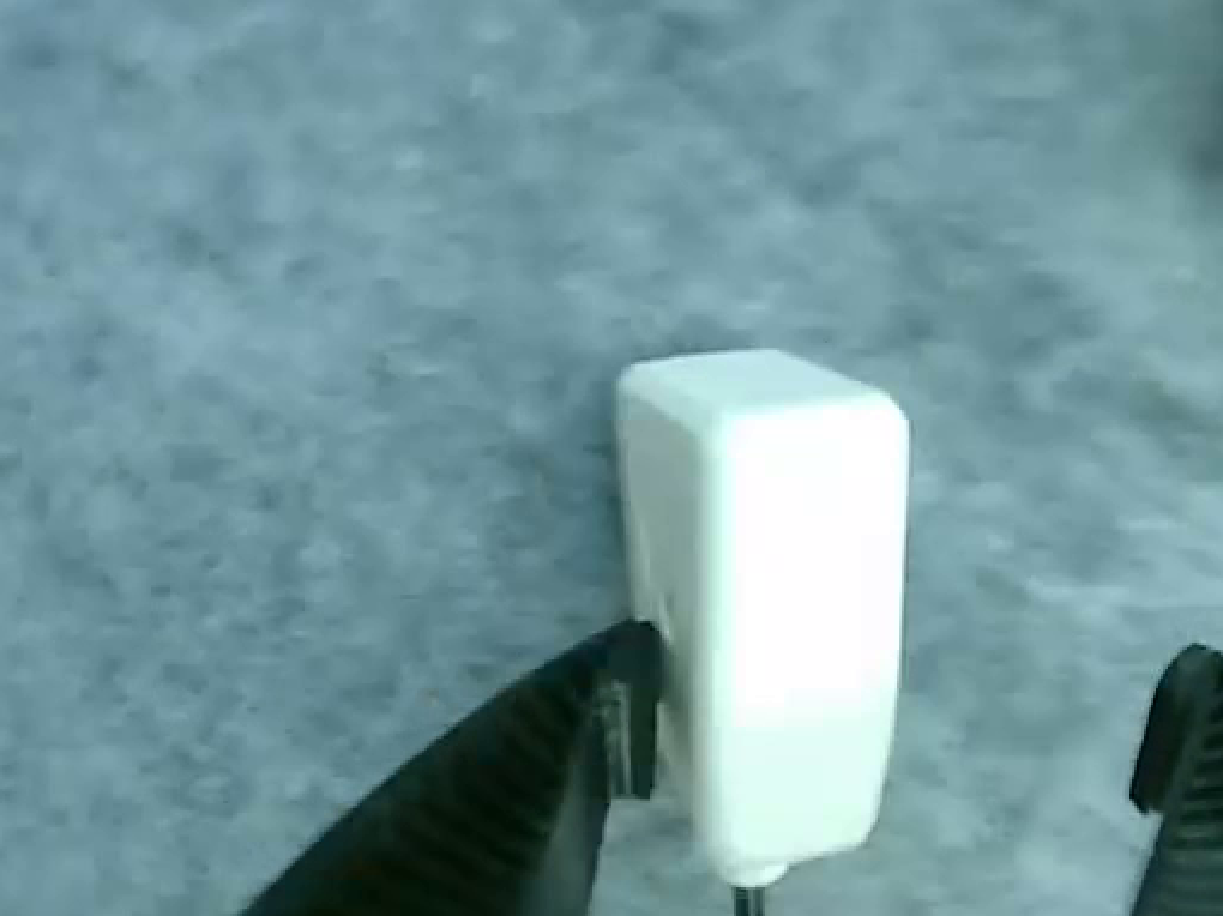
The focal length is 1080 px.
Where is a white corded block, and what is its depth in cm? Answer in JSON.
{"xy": [763, 459], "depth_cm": 10.1}
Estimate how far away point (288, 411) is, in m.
0.126
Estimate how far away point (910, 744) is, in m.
0.138
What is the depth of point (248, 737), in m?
0.140
